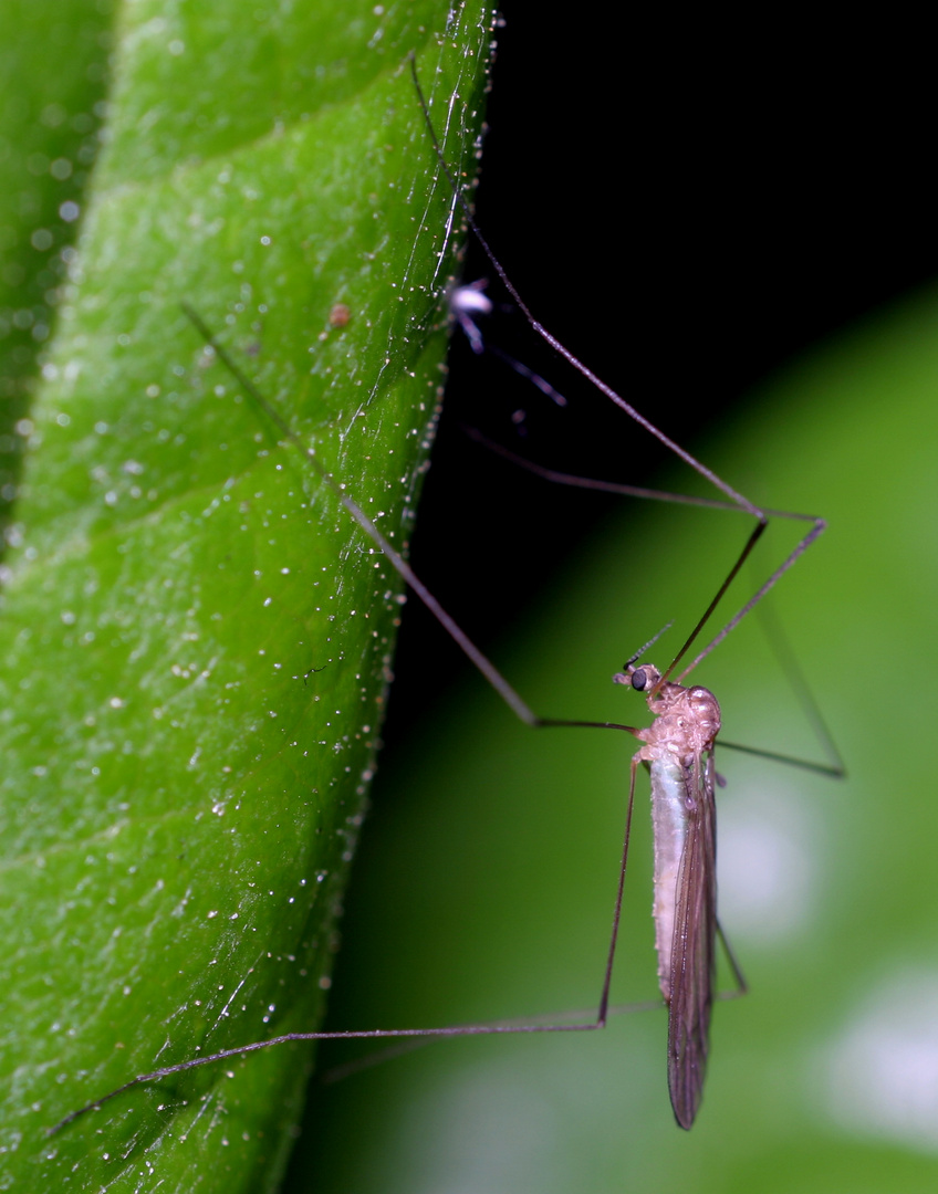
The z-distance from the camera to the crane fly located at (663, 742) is 3.3 cm.
